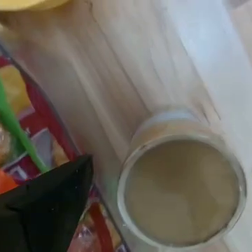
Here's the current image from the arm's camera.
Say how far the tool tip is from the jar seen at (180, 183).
0.010 m away.

